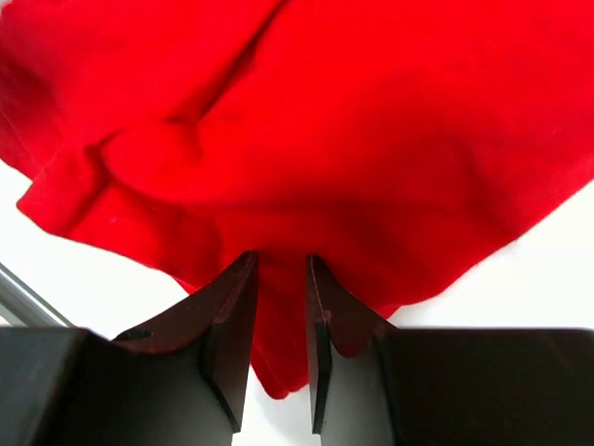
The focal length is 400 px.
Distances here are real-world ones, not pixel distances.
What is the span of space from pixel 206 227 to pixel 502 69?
0.370 feet

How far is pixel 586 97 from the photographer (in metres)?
0.110

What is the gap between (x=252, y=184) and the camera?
0.140m

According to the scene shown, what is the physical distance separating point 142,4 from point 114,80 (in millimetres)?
28

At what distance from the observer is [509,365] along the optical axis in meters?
0.033

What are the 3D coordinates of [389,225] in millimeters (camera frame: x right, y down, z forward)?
(32, 1, 138)

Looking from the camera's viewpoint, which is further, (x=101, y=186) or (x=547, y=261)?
(x=101, y=186)

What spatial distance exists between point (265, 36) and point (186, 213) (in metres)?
0.070

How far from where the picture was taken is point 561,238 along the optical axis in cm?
12.2

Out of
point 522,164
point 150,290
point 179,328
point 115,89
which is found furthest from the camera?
point 150,290

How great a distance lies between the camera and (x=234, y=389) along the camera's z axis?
0.107 m

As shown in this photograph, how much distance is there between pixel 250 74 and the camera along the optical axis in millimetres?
136

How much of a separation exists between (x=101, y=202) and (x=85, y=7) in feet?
0.228

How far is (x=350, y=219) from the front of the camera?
140mm

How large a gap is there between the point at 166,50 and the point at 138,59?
0.46 inches

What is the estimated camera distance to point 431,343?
0.111 feet

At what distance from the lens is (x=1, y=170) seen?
0.189 meters

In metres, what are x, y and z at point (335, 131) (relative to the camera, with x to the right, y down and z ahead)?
(0.012, -0.030, 0.131)

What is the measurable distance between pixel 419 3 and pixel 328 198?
65 mm

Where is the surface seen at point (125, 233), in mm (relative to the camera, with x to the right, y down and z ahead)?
(-67, 4, 157)

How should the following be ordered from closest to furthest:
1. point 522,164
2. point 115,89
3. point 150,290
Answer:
point 522,164
point 115,89
point 150,290

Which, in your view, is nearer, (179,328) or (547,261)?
(179,328)
